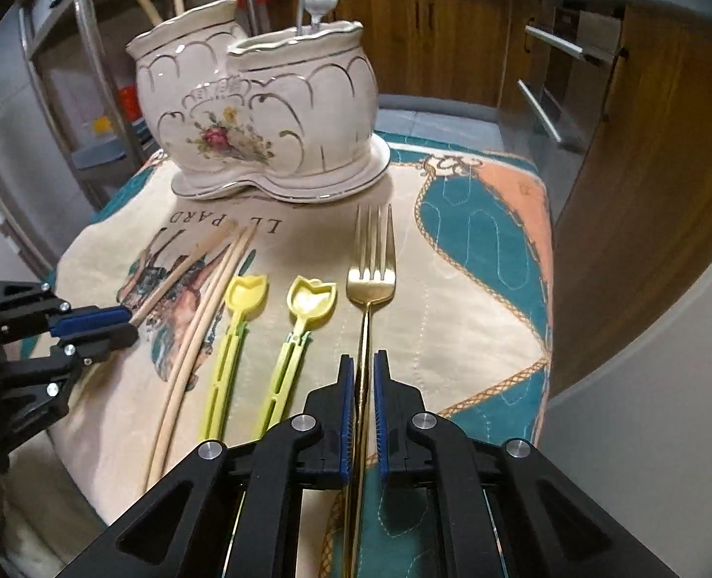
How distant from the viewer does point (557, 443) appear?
249 mm

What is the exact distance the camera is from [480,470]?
6.3cm

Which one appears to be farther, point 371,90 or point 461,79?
point 461,79

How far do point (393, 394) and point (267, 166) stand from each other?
0.155 metres

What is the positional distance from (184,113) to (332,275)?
142 millimetres

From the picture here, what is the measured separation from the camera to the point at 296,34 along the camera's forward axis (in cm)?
14.7

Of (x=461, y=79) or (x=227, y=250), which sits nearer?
(x=227, y=250)

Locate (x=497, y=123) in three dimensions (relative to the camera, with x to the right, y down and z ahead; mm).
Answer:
(747, -884, 1315)

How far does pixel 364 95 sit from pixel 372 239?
8.6 cm

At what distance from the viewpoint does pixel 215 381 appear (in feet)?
0.425

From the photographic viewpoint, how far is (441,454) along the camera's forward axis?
65mm

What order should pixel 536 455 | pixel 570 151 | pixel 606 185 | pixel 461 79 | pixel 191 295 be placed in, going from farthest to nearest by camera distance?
pixel 461 79 > pixel 570 151 > pixel 606 185 > pixel 191 295 > pixel 536 455

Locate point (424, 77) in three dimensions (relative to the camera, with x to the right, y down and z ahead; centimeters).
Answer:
(33.7, -107.5, 124.3)

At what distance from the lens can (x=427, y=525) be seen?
9.2 centimetres

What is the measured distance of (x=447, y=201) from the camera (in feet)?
0.652

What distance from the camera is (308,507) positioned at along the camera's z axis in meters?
0.101

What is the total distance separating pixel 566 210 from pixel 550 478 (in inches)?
25.88

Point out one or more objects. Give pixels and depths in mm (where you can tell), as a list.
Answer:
- wooden cabinet (636, 171)
- gold fork (371, 259): 169 mm
- white ceramic holder (262, 117): 139 mm
- cloth (464, 309): 149 mm
